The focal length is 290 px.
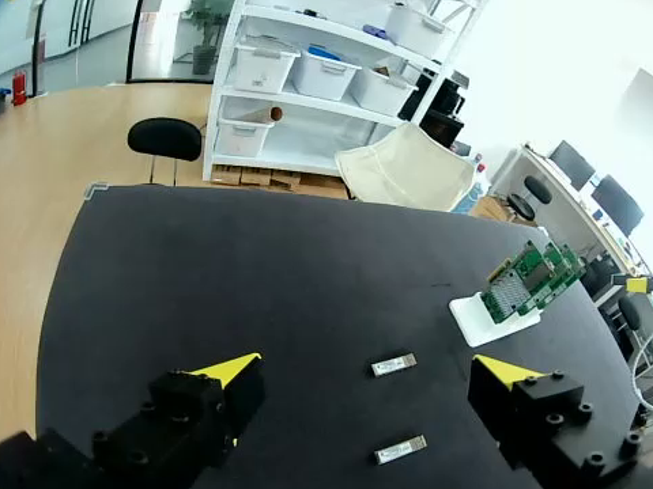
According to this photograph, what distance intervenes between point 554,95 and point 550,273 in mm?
3006

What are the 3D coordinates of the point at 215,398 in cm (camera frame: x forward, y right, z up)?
(7.1, -3.4, -4.4)

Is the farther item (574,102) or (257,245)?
(574,102)

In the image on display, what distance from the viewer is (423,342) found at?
0.333 metres

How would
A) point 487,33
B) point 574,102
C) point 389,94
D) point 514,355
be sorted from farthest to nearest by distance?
point 574,102, point 487,33, point 389,94, point 514,355

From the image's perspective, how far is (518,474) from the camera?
0.695 ft

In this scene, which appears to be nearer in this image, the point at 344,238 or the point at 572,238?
the point at 344,238

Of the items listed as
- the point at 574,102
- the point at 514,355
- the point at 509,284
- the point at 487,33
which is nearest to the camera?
the point at 509,284

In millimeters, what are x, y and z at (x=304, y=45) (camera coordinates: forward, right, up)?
(1270, -159, 1069)

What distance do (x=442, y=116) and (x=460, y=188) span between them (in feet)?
2.214

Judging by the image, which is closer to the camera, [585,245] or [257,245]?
[257,245]

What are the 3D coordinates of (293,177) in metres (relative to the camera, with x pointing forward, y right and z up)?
(1.724, -0.210, 0.412)

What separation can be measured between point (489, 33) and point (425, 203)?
1651 mm

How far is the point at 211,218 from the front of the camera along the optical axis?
36.7 centimetres

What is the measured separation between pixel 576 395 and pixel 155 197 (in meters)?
0.455

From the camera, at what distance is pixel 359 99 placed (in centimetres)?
143.4

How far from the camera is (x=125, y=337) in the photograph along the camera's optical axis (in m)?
0.221

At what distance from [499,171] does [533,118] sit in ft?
2.410

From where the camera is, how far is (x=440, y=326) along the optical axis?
1.180ft

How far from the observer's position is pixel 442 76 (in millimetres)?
1321

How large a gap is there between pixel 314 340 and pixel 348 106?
138.9cm

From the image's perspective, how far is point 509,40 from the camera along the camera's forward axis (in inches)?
60.55

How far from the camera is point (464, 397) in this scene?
0.948ft
